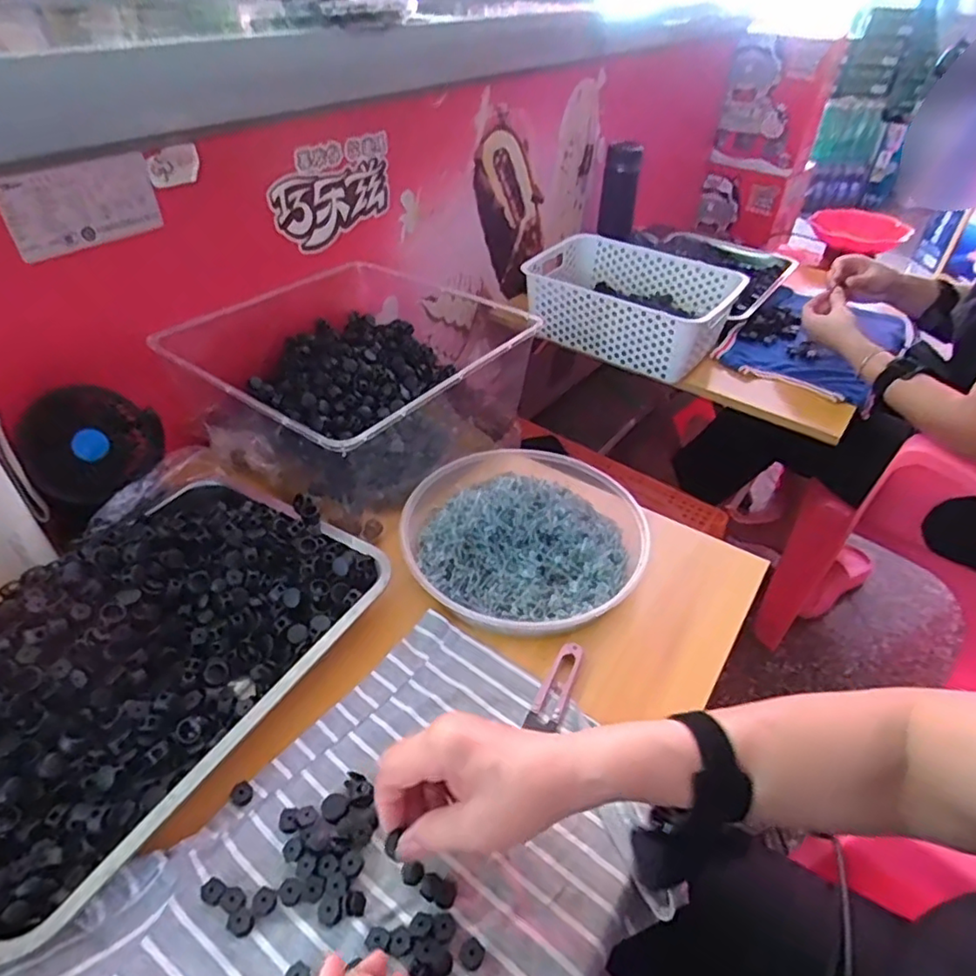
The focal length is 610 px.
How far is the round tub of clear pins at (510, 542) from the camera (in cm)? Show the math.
Edge pixels: (399, 539), (650, 539)
Real size ≈ 23.6 cm
Size in the image = 650 − 399 = 251 px
Distance from the camera = focal length × real size / size in the image = 610 × 23.6 / 251 = 57.4 cm
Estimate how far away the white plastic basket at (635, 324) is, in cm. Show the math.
Edge pixels: (521, 267), (727, 320)
Real size ≈ 34.5 cm
Size in the image = √((727 − 521)² + (320 − 267)²) = 213 px
Distance from the camera = focal length × real size / size in the image = 610 × 34.5 / 213 = 98.8 cm
